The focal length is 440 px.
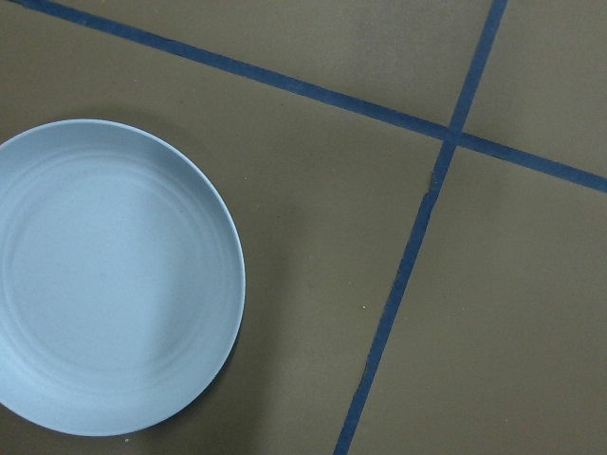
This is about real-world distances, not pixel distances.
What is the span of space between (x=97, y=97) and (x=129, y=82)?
0.027 metres

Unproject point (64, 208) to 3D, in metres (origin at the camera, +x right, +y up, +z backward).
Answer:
(-0.179, 0.013, -0.326)

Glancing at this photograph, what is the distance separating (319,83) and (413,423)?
265mm

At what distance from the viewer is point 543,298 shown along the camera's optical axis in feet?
1.064

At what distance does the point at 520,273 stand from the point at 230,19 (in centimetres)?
28.4

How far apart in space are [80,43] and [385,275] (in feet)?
0.945

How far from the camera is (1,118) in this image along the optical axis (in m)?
0.333

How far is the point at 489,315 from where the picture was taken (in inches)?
12.86

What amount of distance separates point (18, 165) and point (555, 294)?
40.1cm

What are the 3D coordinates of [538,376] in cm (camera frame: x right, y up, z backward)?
(17.5, -11.3, -32.8)

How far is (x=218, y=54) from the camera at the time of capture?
1.064ft

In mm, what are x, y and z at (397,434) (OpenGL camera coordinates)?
(71, -160, -335)

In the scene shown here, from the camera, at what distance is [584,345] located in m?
0.325

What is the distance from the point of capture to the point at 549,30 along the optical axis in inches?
12.34

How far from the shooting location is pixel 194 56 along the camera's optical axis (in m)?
0.325

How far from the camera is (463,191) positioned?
32.2 cm

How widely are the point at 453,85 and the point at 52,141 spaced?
290 millimetres

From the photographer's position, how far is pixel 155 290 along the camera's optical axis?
1.087ft
